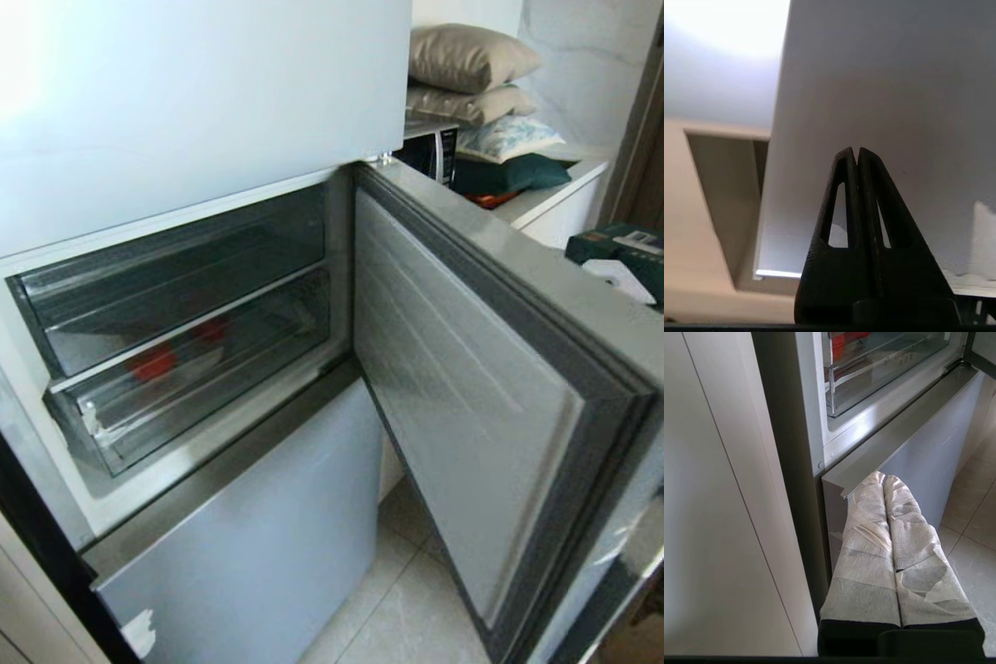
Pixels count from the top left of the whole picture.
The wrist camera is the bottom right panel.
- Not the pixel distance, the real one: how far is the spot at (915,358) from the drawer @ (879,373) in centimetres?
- 12.7 cm
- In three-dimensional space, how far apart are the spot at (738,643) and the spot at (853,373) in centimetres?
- 48.9 cm
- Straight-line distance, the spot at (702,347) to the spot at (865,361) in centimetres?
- 36.0 cm
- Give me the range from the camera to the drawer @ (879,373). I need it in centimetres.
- 54.6 cm
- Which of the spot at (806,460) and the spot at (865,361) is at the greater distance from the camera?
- the spot at (865,361)
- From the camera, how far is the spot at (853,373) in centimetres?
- 51.3 cm
